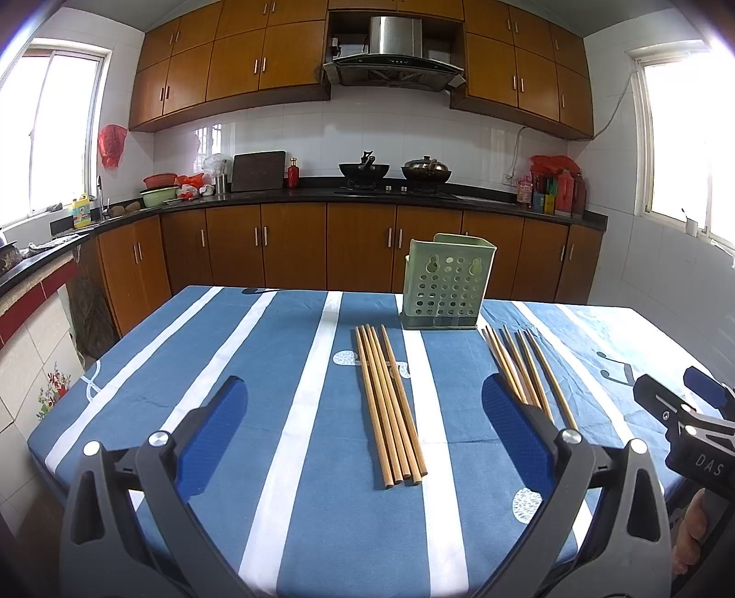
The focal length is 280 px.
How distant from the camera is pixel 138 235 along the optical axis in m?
1.270

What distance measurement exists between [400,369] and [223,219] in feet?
5.141

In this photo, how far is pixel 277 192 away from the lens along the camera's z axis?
1716 mm

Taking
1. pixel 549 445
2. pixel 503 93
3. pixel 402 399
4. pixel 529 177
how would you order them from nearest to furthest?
1. pixel 549 445
2. pixel 402 399
3. pixel 503 93
4. pixel 529 177

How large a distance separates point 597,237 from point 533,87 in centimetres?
117.6

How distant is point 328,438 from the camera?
24.9 centimetres

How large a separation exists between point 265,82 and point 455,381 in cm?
195.0

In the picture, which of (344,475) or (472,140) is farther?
(472,140)

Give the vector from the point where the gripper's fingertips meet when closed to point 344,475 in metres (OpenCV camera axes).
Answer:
(-0.019, 0.117, 0.081)

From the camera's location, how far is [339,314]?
1.595ft

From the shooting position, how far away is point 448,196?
1697 millimetres

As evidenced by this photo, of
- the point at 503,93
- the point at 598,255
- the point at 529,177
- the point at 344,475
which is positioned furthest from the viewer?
the point at 529,177

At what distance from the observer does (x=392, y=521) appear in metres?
0.170

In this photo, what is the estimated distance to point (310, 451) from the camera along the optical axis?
233 mm

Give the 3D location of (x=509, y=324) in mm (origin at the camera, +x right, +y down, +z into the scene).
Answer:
(265, 45, 478)

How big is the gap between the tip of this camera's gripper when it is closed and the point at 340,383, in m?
0.208

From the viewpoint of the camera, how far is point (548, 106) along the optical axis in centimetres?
133.6

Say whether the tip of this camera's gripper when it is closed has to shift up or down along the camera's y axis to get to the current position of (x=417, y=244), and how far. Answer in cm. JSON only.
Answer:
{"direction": "up", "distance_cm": 11.4}

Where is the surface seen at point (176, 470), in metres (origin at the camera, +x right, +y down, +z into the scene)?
(-0.055, 0.049, 0.056)

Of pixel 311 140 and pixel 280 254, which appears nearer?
pixel 280 254

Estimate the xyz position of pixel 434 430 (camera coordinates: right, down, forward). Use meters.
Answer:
(0.070, 0.133, 0.262)

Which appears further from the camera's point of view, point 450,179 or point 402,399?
point 450,179

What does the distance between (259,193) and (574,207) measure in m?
2.281

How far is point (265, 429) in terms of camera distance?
0.250 m

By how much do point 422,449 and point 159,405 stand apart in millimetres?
297

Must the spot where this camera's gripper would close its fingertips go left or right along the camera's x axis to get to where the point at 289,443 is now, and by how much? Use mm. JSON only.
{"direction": "left", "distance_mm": 73}

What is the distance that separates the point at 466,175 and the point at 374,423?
2130 millimetres
